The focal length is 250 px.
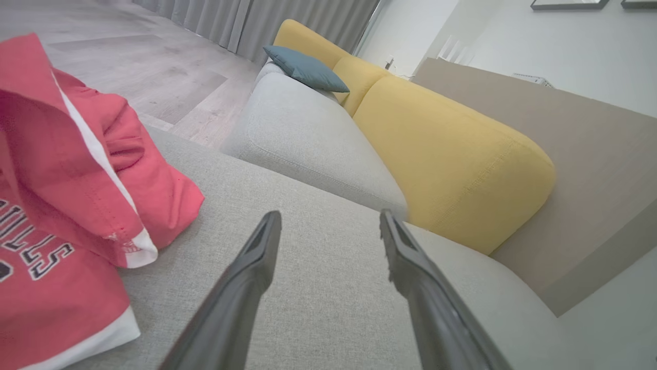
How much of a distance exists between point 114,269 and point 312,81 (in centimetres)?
163.1

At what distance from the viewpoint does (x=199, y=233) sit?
0.258 meters

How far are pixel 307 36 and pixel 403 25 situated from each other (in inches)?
37.24

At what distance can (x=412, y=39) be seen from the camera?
78.99 inches

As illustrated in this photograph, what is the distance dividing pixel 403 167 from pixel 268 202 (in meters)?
0.727

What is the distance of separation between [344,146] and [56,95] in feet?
2.303

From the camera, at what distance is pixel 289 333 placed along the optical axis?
222 mm

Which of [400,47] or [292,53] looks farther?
[400,47]

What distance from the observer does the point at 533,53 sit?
130.9 centimetres

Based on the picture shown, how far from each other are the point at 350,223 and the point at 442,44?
6.165 feet

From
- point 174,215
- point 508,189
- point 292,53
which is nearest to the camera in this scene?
point 174,215

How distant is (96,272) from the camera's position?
0.507 ft

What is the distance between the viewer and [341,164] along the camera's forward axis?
2.350 feet

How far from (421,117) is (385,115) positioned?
0.979 feet

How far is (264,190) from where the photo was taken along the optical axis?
385 mm

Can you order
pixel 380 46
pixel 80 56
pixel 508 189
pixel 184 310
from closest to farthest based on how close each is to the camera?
pixel 184 310 → pixel 508 189 → pixel 80 56 → pixel 380 46

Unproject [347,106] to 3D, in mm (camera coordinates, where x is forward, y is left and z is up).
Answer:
(1790, -133, 640)

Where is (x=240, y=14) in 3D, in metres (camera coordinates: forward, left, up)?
(3.004, 1.080, 2.235)

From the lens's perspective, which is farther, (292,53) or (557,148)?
(292,53)

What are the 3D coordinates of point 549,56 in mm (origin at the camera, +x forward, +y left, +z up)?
(1216, -1127, 710)

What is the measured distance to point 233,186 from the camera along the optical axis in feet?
1.166

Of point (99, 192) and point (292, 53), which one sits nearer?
point (99, 192)

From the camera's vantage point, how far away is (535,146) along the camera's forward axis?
0.705m
